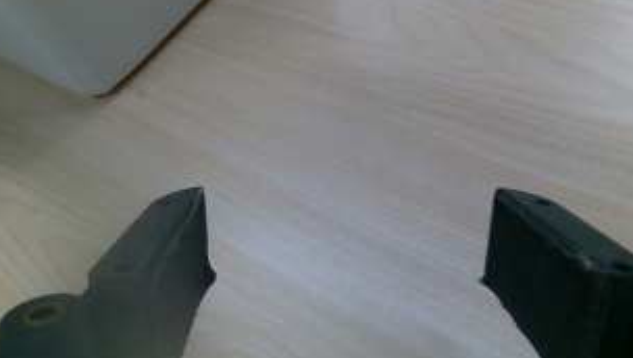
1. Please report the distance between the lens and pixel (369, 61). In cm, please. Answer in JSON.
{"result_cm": 21.1}
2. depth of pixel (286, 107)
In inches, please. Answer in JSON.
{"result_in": 8.0}
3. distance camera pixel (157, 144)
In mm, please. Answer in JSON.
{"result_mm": 203}
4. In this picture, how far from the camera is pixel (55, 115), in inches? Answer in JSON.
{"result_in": 8.7}
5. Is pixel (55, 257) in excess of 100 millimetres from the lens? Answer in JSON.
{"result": true}
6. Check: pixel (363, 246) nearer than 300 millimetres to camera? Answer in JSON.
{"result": true}
